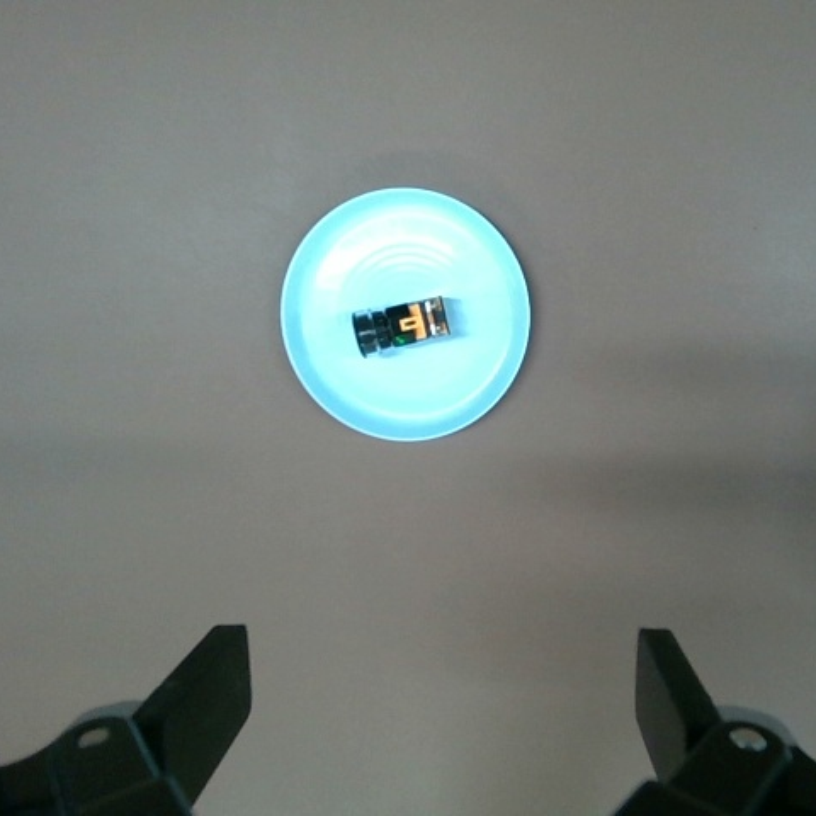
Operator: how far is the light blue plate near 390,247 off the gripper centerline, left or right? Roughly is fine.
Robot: 0.06 m left
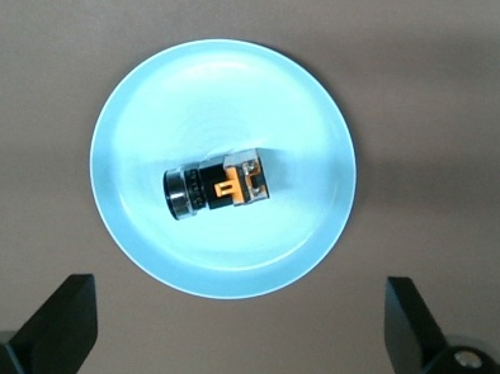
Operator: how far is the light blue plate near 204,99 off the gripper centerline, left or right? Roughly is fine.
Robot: 0.04 m left
